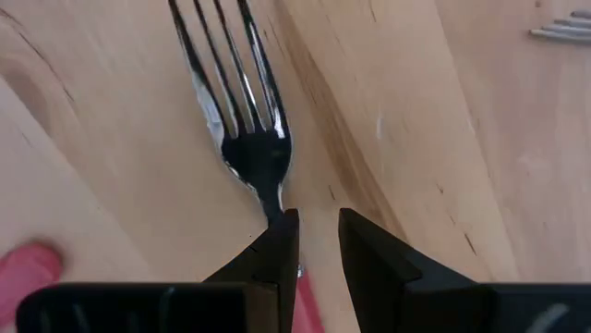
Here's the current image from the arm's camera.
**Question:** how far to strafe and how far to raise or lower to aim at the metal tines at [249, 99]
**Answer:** left 2.6 cm and up 4.2 cm

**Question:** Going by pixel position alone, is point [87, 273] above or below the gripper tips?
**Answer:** below

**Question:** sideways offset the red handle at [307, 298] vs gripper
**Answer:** left 0.5 cm

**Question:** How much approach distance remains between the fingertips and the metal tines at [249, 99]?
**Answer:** approximately 0.9 cm

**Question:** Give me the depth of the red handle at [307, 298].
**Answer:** approximately 12.5 cm

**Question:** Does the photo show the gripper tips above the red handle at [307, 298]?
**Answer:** yes

